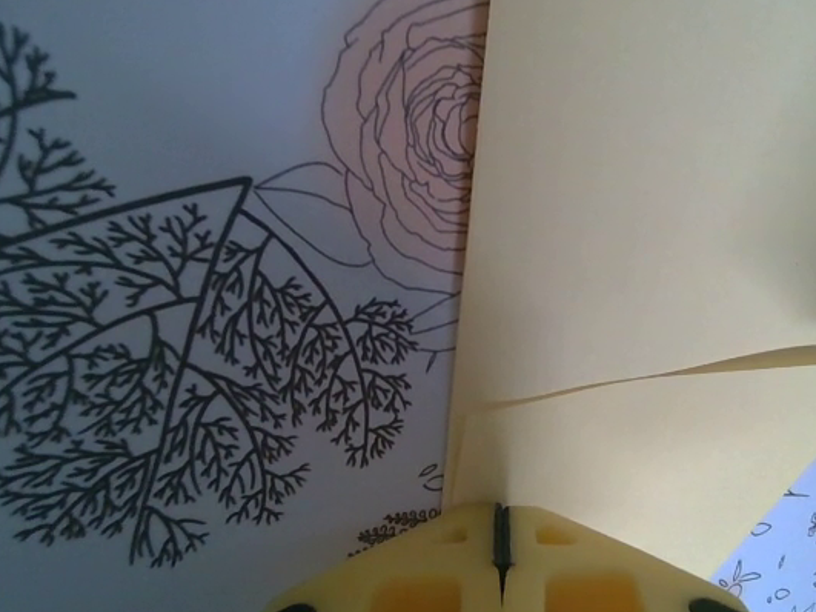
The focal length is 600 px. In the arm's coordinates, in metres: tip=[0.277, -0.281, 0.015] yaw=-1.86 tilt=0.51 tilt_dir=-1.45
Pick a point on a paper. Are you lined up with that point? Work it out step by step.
Paper: at (704, 114)
Spot straight below the gripper: (496, 530)
Error right in the image: about 0.036 m
Error up in the image: about 0.064 m
Image right, in the arm's axes = (cos(yaw), sin(yaw)) = (cos(-1.86), sin(-1.86)) = (-0.285, -0.958)
Image up, in the arm's axes = (-sin(yaw), cos(yaw)) = (0.958, -0.285)
Move = error right * image right + error up * image up = 0.036 * (-0.285, -0.958) + 0.064 * (0.958, -0.285) = (0.051, -0.053) m
Goal = tip + move = (0.277, -0.281) + (0.051, -0.053) = (0.328, -0.334) m
Length of the move = sqrt(0.051^2 + (-0.053)^2) = 0.074 m
Lined up (within 0.02 m)? 0.074 >= 0.02, so no
